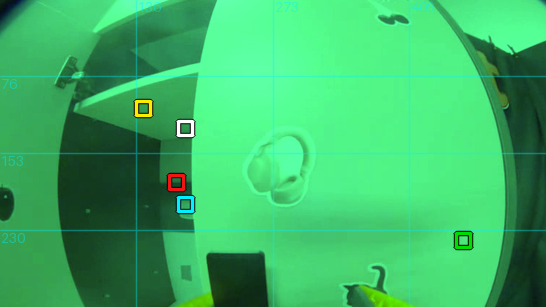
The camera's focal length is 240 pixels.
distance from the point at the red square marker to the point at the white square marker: 133 mm.
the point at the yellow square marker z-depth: 306 mm.
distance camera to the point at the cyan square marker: 448 mm.
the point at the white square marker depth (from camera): 418 mm.
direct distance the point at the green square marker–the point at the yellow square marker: 415 mm.
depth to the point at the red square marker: 457 mm.
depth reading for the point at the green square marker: 127 mm.
